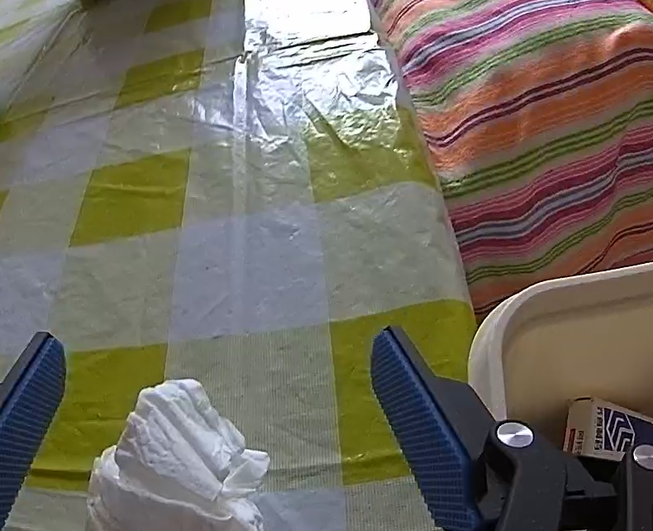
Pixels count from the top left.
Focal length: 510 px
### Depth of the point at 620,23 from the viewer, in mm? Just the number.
252

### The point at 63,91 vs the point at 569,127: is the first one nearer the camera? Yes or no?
no

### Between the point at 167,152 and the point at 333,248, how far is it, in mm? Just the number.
111

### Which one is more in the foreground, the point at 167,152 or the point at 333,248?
point at 333,248

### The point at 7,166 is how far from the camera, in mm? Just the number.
265

